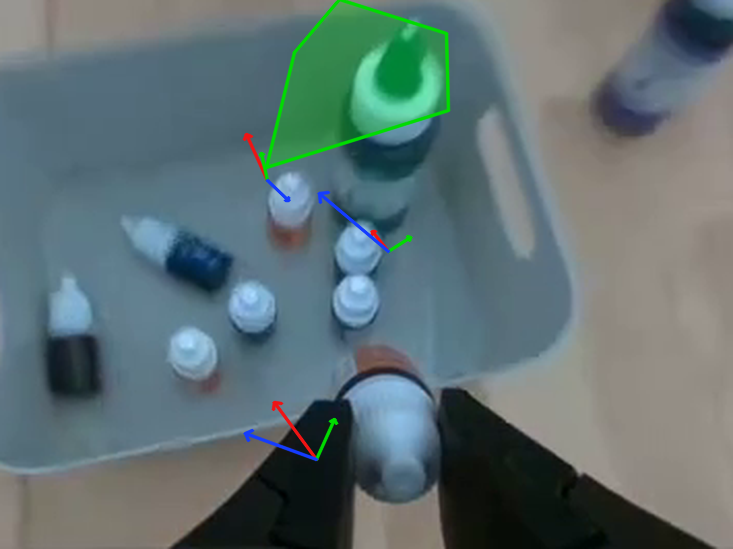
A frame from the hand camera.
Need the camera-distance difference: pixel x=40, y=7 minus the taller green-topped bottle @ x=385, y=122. 0.103 metres.
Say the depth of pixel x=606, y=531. 0.062 metres.
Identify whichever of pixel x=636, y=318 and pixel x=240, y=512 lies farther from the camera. Pixel x=636, y=318.
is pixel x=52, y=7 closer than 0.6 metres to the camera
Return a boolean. True
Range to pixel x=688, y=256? 0.319 metres.
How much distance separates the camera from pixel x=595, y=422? 0.287 metres.
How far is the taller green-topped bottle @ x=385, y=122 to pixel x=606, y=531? 0.173 metres.
